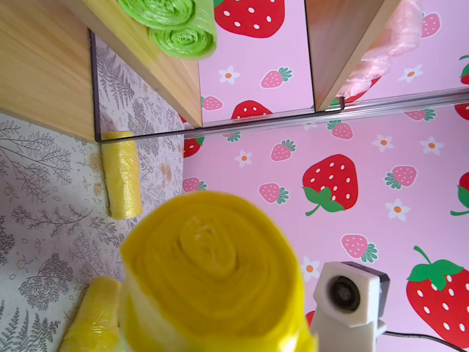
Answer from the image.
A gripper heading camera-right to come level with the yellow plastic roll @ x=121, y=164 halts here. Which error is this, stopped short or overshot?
Overshot.
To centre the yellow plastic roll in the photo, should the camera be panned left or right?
Left.
